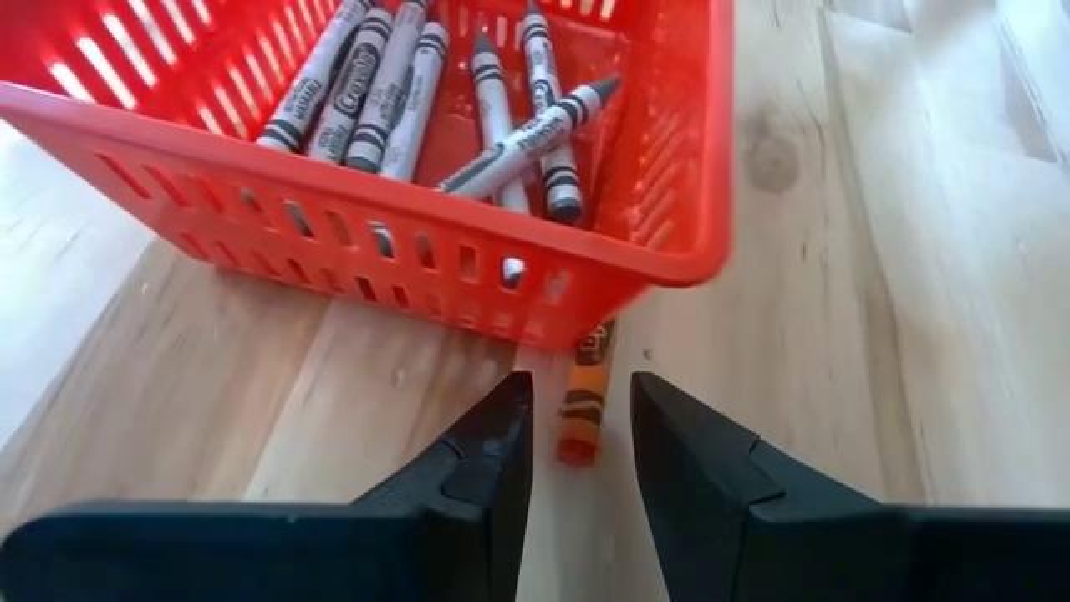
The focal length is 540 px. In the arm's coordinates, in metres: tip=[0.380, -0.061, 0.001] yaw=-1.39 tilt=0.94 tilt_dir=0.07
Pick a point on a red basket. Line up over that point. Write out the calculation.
Red basket: at (677, 184)
Going straight down, the gripper lands at: (588, 400)
Error right in the picture ≈ 0.007 m
Error up in the picture ≈ 0.023 m
Picture right, in the arm's axes = (cos(yaw), sin(yaw)) = (cos(-1.39), sin(-1.39)) = (0.180, -0.984)
Picture up, in the arm's axes = (-sin(yaw), cos(yaw)) = (0.984, 0.180)
Move = error right × picture right + error up × picture up = 0.007 × (0.180, -0.984) + 0.023 × (0.984, 0.180) = (0.024, -0.003) m
Target = tip + move = (0.380, -0.061) + (0.024, -0.003) = (0.404, -0.064) m
Distance to move = √(0.024² + (-0.003)²) = 0.024 m
Lined up before moving (within 0.02 m)? 0.024 ≥ 0.02, so no
